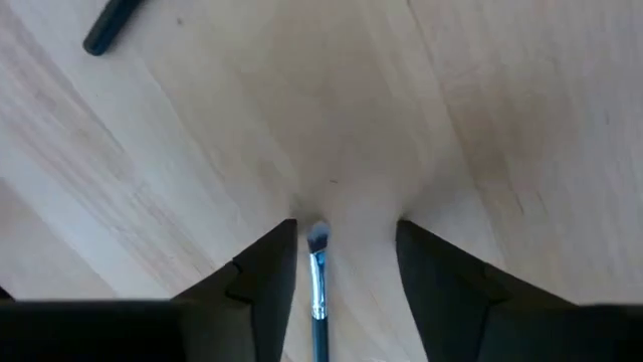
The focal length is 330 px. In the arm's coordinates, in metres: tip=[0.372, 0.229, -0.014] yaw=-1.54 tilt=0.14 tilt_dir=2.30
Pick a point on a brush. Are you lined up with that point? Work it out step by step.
Brush: at (318, 272)
Spot straight below the gripper: (351, 233)
Error right in the image ≈ -0.010 m
Error up in the image ≈ -0.012 m
Image right, in the arm's axes = (cos(yaw), sin(yaw)) = (cos(-1.54), sin(-1.54)) = (0.031, -1.000)
Image up, in the arm's axes = (-sin(yaw), cos(yaw)) = (1.000, 0.031)
Move = error right × image right + error up × image up = -0.010 × (0.031, -1.000) + (-0.012) × (1.000, 0.031) = (-0.012, 0.010) m
Goal = tip + move = (0.372, 0.229) + (-0.012, 0.010) = (0.360, 0.239) m
Length of the move = √((-0.012)² + 0.010²) = 0.016 m
Lined up (within 0.02 m)? 0.016 < 0.02, so yes
